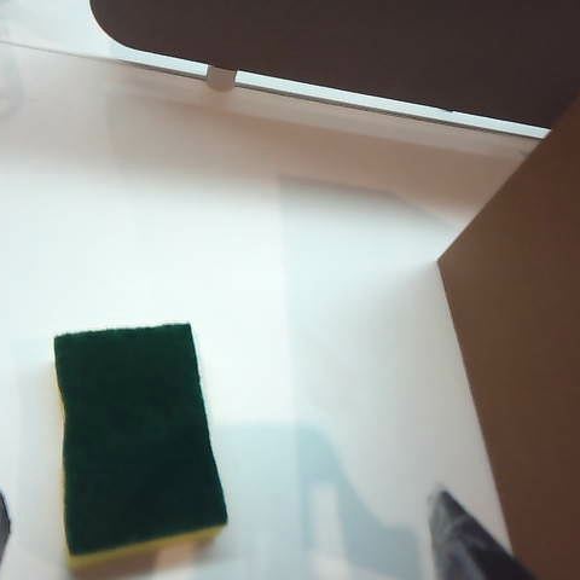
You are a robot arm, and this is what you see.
fingertip-to-cardboard box seen at (563, 364) lateral offset: 15.6 centimeters to the right
forward fingertip travel left to the cardboard box seen at (563, 364): 16.3 centimeters
